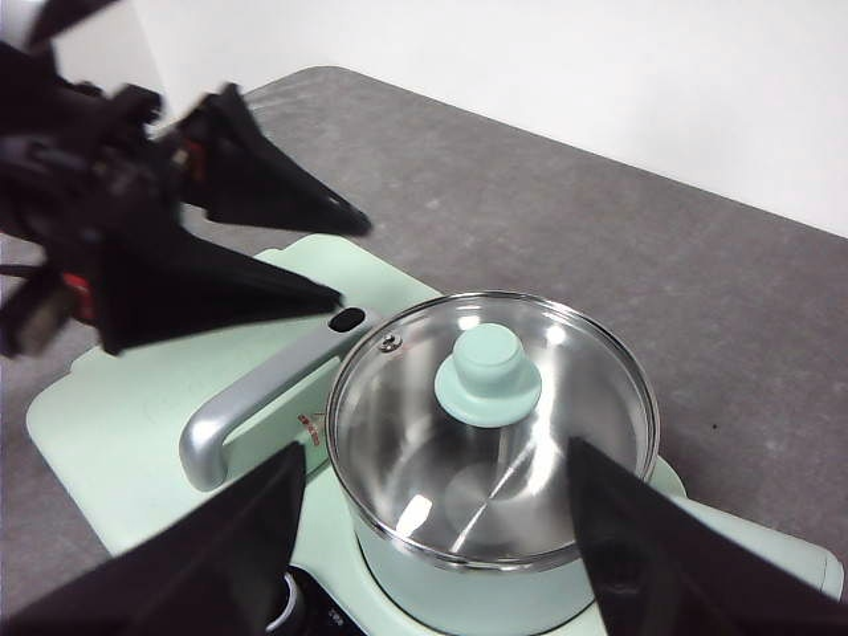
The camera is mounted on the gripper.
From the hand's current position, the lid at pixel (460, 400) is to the right.
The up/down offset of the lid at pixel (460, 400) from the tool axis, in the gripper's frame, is 5.9 cm down.
